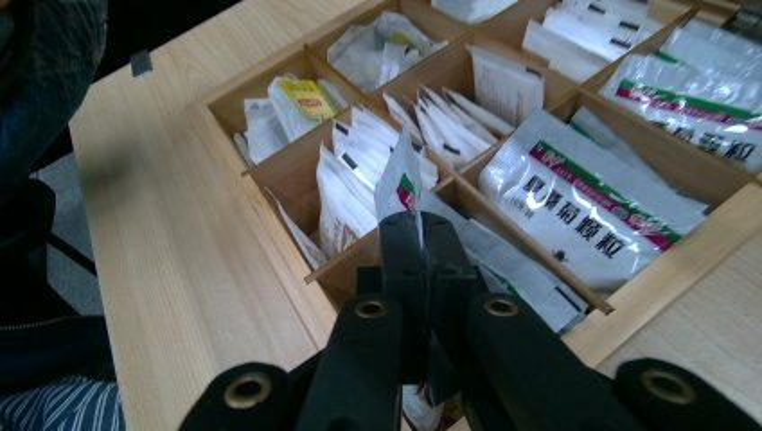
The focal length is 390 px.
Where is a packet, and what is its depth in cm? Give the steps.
Pixel: (604, 218)
Endpoints: (511, 135), (654, 258)
Span in the image = √((654 - 511)² + (258 - 135)²) = 189 px
Physical span ≈ 6.7 cm
Depth = focal length · physical span / span in the image = 390 · 6.7 / 189 = 13.8 cm
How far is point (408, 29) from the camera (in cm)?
22.5
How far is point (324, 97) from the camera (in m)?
0.226
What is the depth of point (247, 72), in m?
0.227
